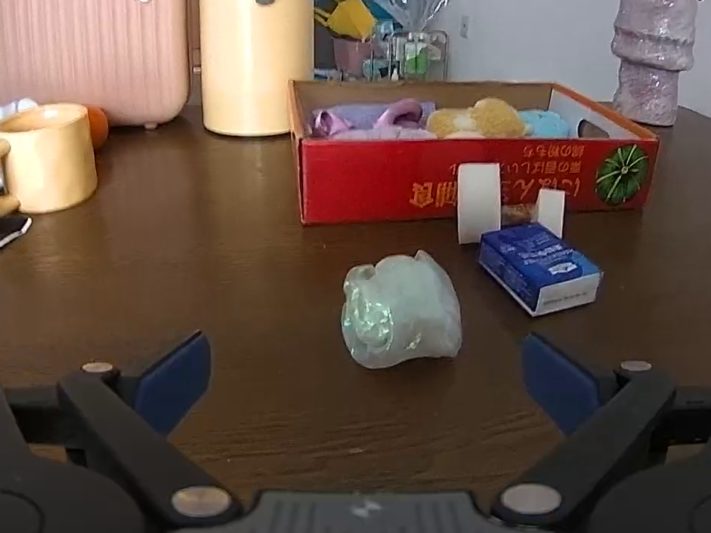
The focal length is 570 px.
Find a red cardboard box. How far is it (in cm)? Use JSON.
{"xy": [605, 167], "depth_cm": 47.6}
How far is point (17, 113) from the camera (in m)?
0.479
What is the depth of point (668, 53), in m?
0.750
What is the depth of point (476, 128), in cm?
52.6
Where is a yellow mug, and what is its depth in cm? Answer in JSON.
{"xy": [42, 147], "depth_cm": 43.4}
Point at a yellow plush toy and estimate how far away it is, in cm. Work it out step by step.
Pixel: (492, 120)
Edge pixels: (428, 119), (520, 117)
Size in the image = √((520 − 428)² + (119 − 117)²) = 92 px
True size ≈ 9.3 cm
Depth = focal length × true size ÷ size in the image = 570 × 9.3 ÷ 92 = 57.6 cm
